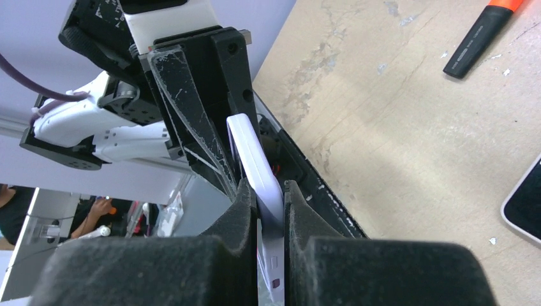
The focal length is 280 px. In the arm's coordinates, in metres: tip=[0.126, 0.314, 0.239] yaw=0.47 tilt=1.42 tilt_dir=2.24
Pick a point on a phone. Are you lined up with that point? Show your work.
Phone: at (521, 207)
Spot straight below the gripper: (455, 229)
Offset right in the image ≈ 0.058 m
Offset up in the image ≈ 0.009 m
Image right, in the arm's axes = (cos(yaw), sin(yaw)) = (cos(0.47), sin(0.47)) = (0.892, 0.453)
Image up, in the arm's axes = (-sin(yaw), cos(yaw)) = (-0.453, 0.892)
Move = offset right × image right + offset up × image up = 0.058 × (0.892, 0.453) + 0.009 × (-0.453, 0.892) = (0.048, 0.034) m
New position = tip + move = (0.126, 0.314) + (0.048, 0.034) = (0.174, 0.348) m
Length of the move = √(0.048² + 0.034²) = 0.059 m
Lined up (within 0.02 m)? 0.059 ≥ 0.02, so no
